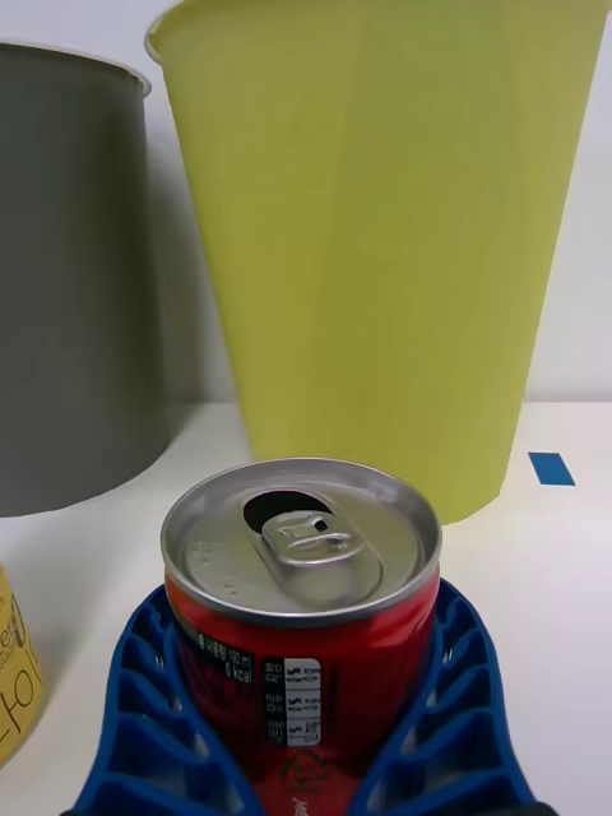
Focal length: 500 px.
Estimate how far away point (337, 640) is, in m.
0.092
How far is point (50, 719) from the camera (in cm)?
17.4
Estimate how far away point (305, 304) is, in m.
0.209
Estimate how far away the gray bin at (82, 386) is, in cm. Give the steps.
Real span ≈ 23.2 cm
Opposite edges: (83, 58), (83, 499)
Span in the image = 499 - 58 = 441 px
Distance = focal length · real span / span in the image = 500 · 23.2 / 441 = 26.3 cm
